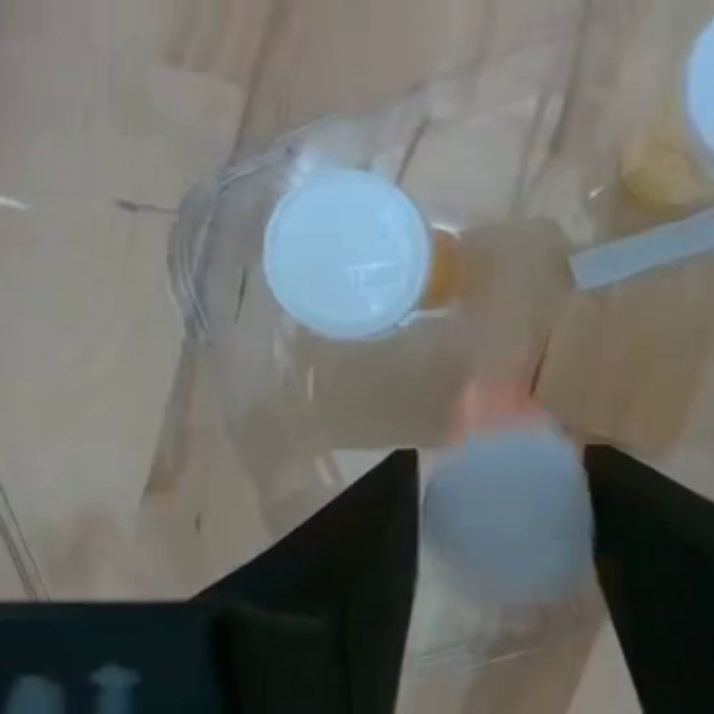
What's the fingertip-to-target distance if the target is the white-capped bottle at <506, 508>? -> 0.016 meters
